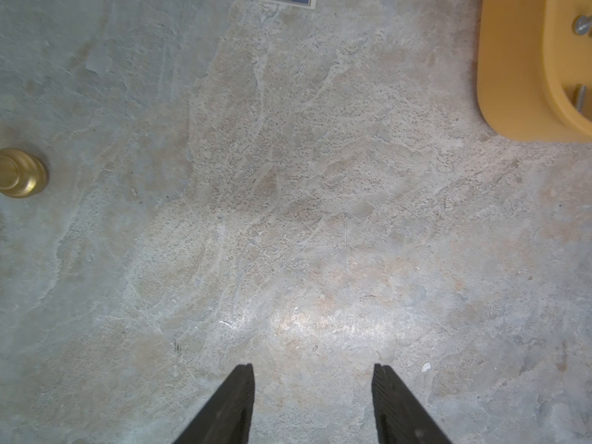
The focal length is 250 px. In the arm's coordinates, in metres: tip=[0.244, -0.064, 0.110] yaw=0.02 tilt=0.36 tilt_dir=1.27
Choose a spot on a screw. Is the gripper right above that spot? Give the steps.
Screw: at (582, 23)
Going straight down, the gripper lands at: (300, 284)
Error right in the image ≈ 0.206 m
Error up in the image ≈ 0.179 m
Image right, in the arm's axes = (cos(yaw), sin(yaw)) = (cos(0.02), sin(0.02)) = (1.000, 0.020)
Image up, in the arm's axes = (-sin(yaw), cos(yaw)) = (-0.020, 1.000)
Move = error right × image right + error up × image up = 0.206 × (1.000, 0.020) + 0.179 × (-0.020, 1.000) = (0.202, 0.183) m
Goal = tip + move = (0.244, -0.064) + (0.202, 0.183) = (0.446, 0.119) m
Length of the move = √(0.202² + 0.183²) = 0.273 m
Lined up (within 0.02 m)? 0.273 ≥ 0.02, so no
